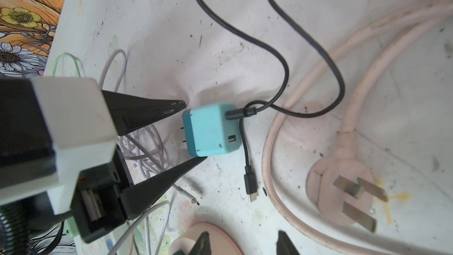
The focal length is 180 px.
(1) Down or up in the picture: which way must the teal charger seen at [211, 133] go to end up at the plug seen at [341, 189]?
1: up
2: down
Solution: 2: down
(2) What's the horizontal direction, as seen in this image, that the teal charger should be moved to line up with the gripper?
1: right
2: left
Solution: 1: right
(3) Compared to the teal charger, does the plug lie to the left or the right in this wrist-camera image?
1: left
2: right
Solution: 2: right
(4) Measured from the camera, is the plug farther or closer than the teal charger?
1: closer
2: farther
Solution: 1: closer
